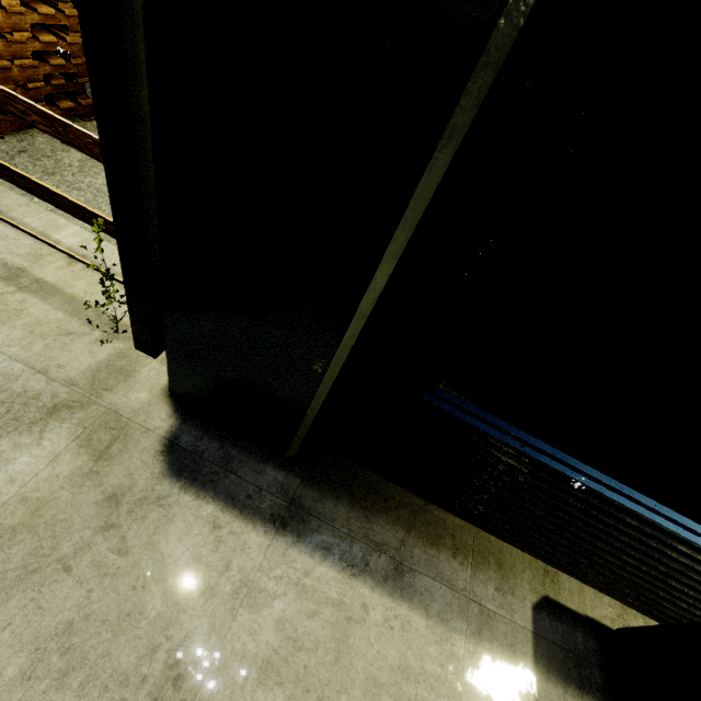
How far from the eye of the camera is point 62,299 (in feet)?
8.55

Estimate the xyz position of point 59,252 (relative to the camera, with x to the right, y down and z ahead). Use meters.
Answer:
(-2.38, -0.80, 2.87)

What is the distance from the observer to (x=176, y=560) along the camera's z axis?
6.12 ft

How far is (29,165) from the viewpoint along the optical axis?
3598 millimetres

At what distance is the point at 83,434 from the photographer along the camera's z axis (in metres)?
2.09

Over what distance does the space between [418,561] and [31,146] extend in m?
5.52

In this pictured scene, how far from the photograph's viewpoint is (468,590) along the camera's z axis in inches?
89.3

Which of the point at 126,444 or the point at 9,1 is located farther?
the point at 9,1

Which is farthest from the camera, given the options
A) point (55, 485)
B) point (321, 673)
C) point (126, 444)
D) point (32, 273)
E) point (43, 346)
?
point (32, 273)

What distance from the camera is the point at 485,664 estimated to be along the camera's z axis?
2041mm

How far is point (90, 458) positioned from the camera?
2027 millimetres

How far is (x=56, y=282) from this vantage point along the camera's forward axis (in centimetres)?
268

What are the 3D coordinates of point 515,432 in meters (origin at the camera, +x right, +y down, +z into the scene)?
(0.90, 0.45, 1.92)

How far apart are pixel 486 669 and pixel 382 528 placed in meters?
0.93

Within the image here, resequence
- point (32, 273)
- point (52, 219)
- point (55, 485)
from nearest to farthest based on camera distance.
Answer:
point (55, 485)
point (32, 273)
point (52, 219)

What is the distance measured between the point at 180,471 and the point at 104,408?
0.65 metres

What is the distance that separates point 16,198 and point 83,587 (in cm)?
328

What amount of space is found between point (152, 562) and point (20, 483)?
0.82 metres

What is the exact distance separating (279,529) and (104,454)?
1.13 m

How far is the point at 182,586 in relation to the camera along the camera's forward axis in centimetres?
181

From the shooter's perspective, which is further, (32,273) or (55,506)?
(32,273)

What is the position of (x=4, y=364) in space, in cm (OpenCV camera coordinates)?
(-216, 9, 219)

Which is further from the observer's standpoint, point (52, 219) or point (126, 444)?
point (52, 219)
